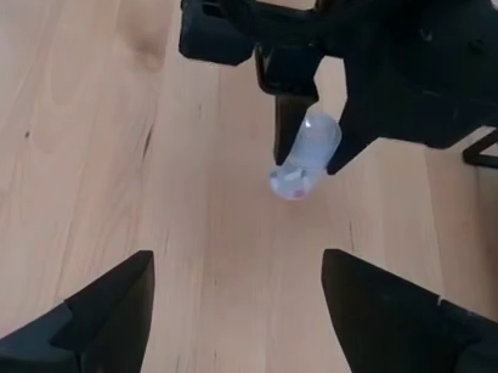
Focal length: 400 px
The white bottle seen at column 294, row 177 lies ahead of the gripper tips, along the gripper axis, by 155mm.
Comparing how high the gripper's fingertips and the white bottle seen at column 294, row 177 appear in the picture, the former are lower.
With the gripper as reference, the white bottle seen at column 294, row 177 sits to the right.
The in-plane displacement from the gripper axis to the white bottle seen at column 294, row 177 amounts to 46mm right and 22mm down.
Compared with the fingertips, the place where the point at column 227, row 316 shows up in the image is lower.
